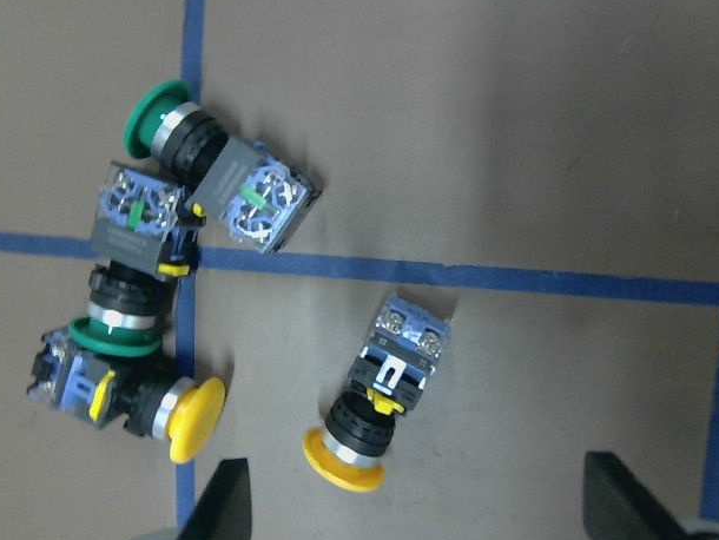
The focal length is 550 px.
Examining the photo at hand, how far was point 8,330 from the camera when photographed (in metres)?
0.280

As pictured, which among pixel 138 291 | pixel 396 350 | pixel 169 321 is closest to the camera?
pixel 396 350

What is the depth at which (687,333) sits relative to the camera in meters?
0.229

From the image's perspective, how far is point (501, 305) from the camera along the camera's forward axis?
0.241 meters

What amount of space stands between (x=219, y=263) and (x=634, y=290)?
18.5 centimetres

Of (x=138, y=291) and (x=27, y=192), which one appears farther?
(x=27, y=192)

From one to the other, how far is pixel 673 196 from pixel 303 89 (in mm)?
164

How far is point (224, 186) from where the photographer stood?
221mm

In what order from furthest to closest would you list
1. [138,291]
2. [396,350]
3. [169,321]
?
[169,321] > [138,291] > [396,350]

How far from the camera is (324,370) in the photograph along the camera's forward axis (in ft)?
0.843

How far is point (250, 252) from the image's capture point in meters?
0.256

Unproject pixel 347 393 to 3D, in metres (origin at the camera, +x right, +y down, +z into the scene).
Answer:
(-0.005, 0.052, 0.232)

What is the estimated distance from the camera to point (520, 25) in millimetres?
227

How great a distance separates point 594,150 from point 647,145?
0.069 feet

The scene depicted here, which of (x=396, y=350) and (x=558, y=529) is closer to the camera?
(x=396, y=350)

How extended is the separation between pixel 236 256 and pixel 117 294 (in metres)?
0.053

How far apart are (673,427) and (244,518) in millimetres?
191

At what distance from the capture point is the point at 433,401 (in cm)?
25.1

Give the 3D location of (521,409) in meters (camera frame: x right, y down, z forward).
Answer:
(0.073, 0.063, 0.244)

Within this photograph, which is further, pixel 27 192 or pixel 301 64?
pixel 27 192

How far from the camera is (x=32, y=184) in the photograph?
270 mm

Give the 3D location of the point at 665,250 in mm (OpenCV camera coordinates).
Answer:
(129, -8, 227)

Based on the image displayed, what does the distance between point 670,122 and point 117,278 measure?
240 millimetres
